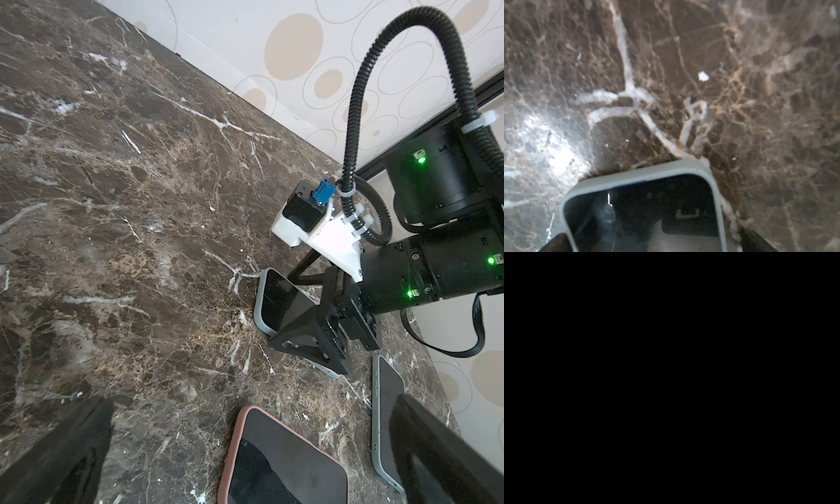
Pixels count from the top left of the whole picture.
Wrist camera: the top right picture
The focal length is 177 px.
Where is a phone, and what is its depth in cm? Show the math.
Position in the image: (643, 230)
Edges: (573, 248), (724, 227)
Span in the image = sqrt((724 - 573)^2 + (248 - 227)^2) = 152 px
Real span: about 7.5 cm
Distance from the camera = focal length * real span / span in the image = 177 * 7.5 / 152 = 8.7 cm
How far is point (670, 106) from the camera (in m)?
0.079
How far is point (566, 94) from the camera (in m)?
0.079
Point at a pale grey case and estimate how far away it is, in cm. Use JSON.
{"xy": [638, 173], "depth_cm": 8.2}
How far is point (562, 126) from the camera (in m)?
0.083
